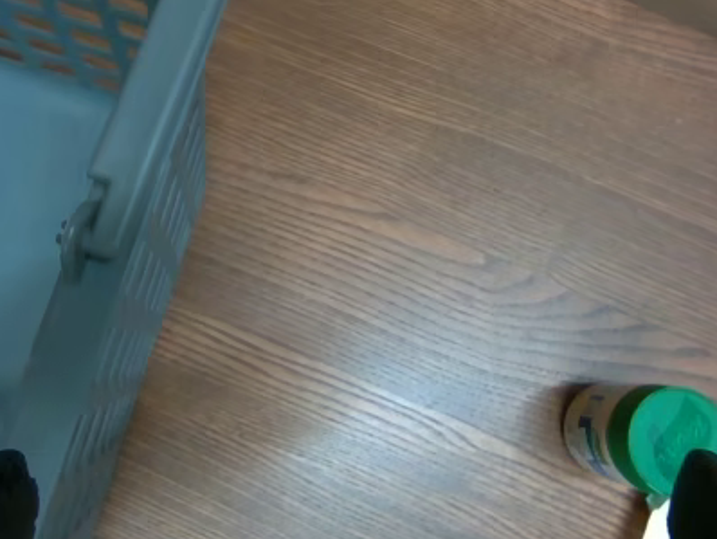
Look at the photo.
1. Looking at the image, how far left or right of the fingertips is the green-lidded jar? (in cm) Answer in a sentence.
That's 16 cm to the right.
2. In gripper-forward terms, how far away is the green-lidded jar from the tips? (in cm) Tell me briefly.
Close to 16 cm.
